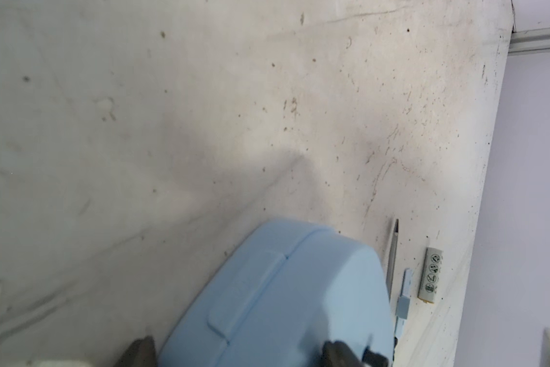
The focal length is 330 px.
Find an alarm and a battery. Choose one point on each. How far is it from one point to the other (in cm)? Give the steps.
Alarm: pixel (263, 315), depth ≈ 9.4 cm
Battery: pixel (431, 276), depth ≈ 31.6 cm
Gap across the image ≈ 18.5 cm
Depth gap = 31.6 − 9.4 = 22.2 cm
Total distance = √(gap across the image² + depth gap²) = √(18.5² + 22.2²) = 28.9 cm
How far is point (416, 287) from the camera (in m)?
0.312
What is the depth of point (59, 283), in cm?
7.8
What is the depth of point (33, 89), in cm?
6.9
